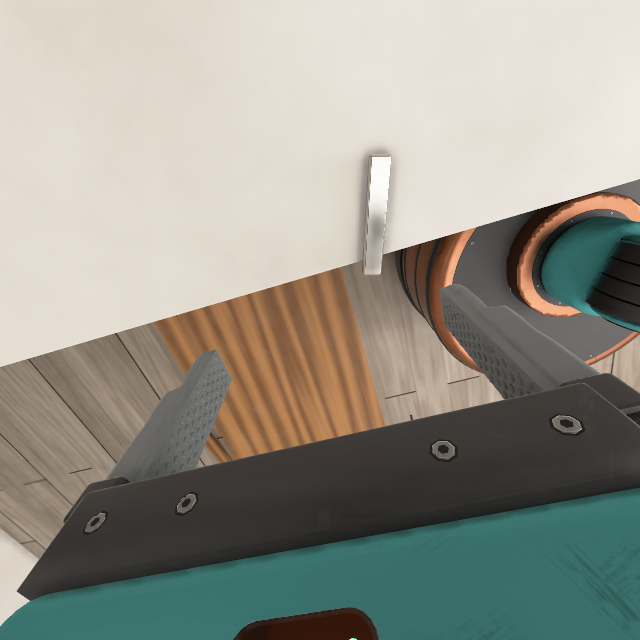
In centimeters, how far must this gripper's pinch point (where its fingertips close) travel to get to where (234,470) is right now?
9.3

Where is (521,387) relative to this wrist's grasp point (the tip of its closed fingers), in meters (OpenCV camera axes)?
(0.053, 0.011, -0.066)

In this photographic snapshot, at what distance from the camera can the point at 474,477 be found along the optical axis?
49 millimetres

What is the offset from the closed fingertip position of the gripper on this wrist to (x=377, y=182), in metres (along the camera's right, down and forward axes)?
(0.038, -0.110, 0.074)

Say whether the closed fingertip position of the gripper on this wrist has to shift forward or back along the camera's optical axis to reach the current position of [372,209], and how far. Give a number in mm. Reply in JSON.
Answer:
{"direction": "forward", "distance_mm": 82}

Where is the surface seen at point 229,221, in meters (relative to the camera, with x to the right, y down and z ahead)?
(-0.072, -0.079, 0.245)

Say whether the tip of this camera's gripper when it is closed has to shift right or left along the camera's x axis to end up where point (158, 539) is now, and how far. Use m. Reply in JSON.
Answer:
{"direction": "left", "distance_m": 0.033}

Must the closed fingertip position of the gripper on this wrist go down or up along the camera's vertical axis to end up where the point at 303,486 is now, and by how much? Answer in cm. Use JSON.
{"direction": "down", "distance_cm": 2.2}

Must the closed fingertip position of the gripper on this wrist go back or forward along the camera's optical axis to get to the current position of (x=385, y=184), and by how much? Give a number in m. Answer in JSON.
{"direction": "forward", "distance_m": 0.074}

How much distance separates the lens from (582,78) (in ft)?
0.678

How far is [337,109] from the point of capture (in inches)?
8.39

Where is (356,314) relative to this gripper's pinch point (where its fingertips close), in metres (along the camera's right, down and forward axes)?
(0.141, -0.030, 1.066)

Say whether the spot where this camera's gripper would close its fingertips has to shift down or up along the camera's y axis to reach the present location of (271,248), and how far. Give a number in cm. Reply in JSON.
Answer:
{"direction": "up", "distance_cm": 6.8}

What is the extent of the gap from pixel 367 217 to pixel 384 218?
0.043 feet

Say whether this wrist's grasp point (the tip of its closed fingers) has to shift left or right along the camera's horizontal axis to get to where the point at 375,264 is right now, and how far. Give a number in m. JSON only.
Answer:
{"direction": "right", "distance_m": 0.042}

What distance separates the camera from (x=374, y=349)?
50.77 inches

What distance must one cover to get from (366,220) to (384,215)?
14 millimetres

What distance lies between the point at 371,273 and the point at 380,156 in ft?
0.283

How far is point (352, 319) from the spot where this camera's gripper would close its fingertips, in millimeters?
547

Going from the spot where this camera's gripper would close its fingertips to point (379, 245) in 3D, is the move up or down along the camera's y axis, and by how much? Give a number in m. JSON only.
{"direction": "up", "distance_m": 0.068}
